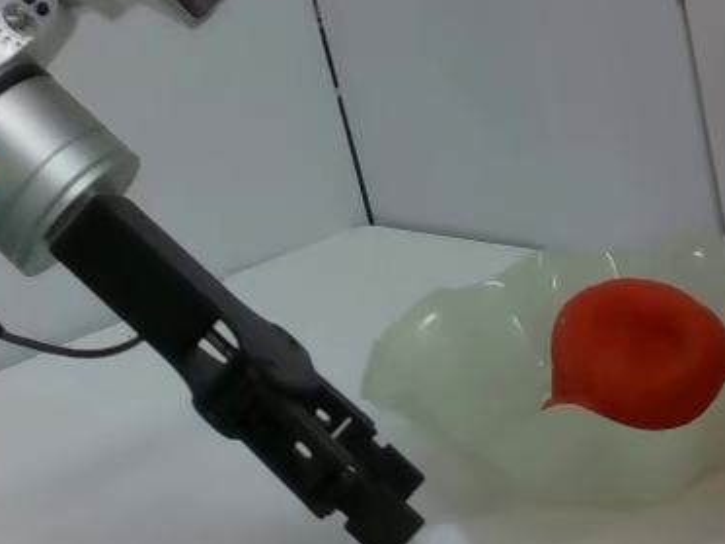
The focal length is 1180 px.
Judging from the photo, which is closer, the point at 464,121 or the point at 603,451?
the point at 603,451

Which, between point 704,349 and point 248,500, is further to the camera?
point 248,500

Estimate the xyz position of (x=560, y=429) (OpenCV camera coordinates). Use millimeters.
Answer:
(75, 60, 458)

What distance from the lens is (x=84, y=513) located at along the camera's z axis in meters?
0.61

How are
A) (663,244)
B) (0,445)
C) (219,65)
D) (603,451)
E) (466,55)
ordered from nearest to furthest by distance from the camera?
(603,451)
(663,244)
(0,445)
(466,55)
(219,65)

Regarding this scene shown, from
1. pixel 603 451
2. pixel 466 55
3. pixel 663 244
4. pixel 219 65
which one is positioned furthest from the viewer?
pixel 219 65

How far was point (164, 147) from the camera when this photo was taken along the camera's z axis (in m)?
0.94

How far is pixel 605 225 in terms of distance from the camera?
77.9 cm

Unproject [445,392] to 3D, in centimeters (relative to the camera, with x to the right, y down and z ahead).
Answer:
(4.1, 6.0, 59.1)

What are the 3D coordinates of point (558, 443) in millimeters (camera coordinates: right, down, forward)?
(75, 66, 463)

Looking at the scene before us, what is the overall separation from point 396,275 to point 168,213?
0.673ft

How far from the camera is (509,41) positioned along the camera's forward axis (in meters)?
0.79

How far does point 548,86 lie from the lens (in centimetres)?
77.3

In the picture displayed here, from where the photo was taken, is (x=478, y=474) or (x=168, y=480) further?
(x=168, y=480)

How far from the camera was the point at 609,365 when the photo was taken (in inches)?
20.50

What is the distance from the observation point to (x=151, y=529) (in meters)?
0.57

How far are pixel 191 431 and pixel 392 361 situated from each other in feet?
0.53

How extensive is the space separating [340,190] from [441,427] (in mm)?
547

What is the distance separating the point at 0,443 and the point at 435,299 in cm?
30.3

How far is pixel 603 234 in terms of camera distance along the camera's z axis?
0.78 m

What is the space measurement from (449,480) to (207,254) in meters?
0.47

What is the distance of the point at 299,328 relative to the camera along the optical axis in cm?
80.9

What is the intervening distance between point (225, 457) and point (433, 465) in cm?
12.7
